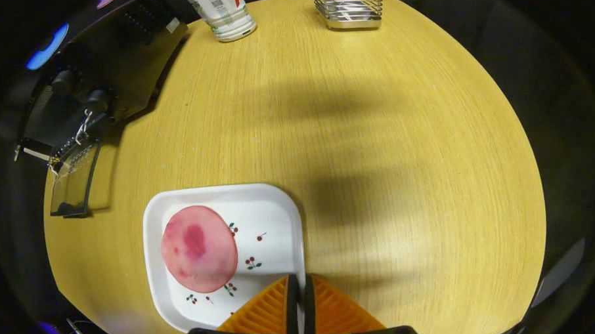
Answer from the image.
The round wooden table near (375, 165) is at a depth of 16.4 cm.
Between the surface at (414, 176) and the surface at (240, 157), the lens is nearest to the surface at (414, 176).
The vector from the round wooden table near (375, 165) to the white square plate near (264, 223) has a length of 10.3 cm.
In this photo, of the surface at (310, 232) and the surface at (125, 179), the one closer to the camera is the surface at (310, 232).
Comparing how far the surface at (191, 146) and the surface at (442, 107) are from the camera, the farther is the surface at (191, 146).
